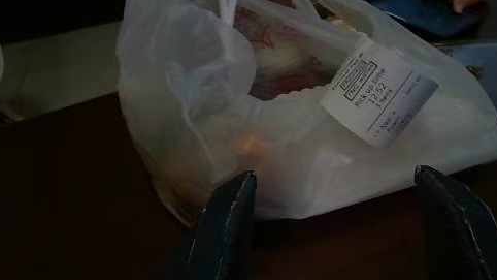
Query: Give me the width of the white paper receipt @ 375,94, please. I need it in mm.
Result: 55 mm
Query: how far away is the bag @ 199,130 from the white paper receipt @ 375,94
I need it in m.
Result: 0.108 m
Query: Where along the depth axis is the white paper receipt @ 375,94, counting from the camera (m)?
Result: Somewhere near 0.252 m.
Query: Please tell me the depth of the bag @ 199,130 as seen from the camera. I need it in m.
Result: Depth: 0.255 m.
